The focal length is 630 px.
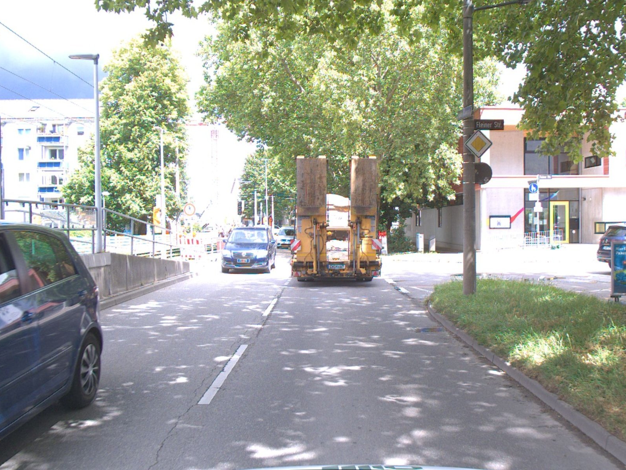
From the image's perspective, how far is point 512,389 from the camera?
6.19 metres

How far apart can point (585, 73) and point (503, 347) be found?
22.5 feet

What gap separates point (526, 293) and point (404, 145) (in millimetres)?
22286

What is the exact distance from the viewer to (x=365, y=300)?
14258 millimetres

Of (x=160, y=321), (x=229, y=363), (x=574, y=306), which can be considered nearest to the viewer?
(x=229, y=363)

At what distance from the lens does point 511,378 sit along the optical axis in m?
6.68

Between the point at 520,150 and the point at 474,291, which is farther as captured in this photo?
the point at 520,150

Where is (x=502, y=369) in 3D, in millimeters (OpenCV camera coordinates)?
(2135, 1436, 7020)

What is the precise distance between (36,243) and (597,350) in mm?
5421

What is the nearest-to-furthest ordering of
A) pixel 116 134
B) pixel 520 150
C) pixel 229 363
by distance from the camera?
pixel 229 363 < pixel 520 150 < pixel 116 134

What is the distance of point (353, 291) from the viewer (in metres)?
16.2

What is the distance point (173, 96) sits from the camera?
5966 centimetres

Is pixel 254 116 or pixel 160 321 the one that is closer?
pixel 160 321

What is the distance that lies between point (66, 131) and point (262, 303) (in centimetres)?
6789

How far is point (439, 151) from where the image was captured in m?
33.7

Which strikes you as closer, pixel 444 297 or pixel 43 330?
pixel 43 330

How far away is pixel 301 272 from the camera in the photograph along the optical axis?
17.5 meters

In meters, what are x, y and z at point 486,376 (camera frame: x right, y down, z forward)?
(1.87, 1.46, 6.75)

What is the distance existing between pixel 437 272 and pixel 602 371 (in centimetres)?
1791

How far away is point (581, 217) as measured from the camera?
39.3 m

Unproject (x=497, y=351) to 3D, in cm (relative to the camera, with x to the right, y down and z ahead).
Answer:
(221, 133, 748)

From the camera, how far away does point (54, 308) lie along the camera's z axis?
4.84 meters

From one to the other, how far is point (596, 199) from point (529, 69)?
30.8m
